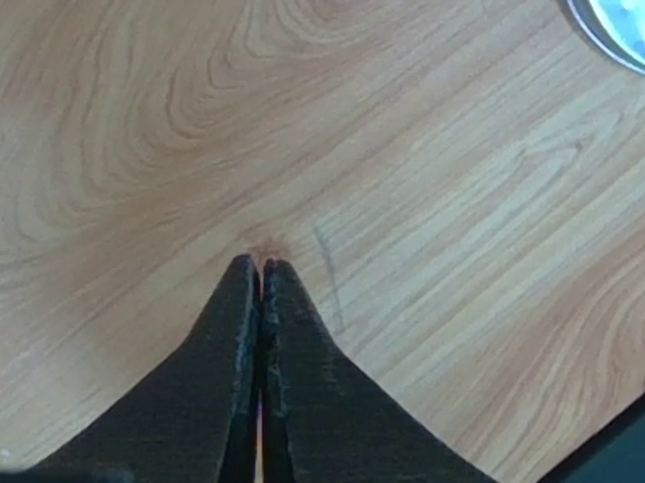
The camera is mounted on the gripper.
Camera distance of the spot at pixel <644, 130>? In millimeters, please. Format: JSON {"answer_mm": 324}
Tell me the distance from the camera to the spot at pixel <63, 209>. In millimeters, please. Format: JSON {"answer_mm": 295}
Depth of the spot at pixel <556, 236> from the viewer? In millimeters, please. Format: JSON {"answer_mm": 328}
Which one's further back, the spot at pixel <628, 20> or the spot at pixel <577, 441>? Format: JSON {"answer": "spot at pixel <577, 441>"}
is the spot at pixel <545, 155> closer than 700 millimetres to the camera
Format: JSON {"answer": true}
what is distance between the spot at pixel <534, 128> and the spot at pixel <577, 441>
In millimeters, please. Format: JSON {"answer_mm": 104}
is the spot at pixel <534, 128> closer than 160 millimetres to the camera
Format: JSON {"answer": false}
